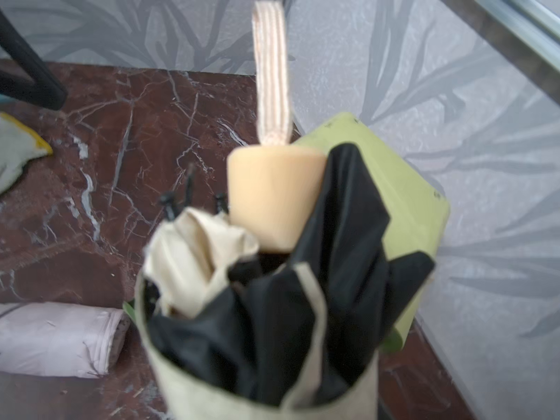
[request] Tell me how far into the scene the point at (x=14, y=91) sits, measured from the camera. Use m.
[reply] Approximately 0.150 m.
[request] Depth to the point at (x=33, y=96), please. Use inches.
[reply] Approximately 6.0 in.
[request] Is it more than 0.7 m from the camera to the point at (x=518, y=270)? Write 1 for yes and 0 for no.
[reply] 0
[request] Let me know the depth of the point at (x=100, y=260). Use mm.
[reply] 337 mm or so.
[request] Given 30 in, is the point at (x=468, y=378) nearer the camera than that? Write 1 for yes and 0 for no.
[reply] 1
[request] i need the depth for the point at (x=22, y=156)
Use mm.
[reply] Around 361 mm.
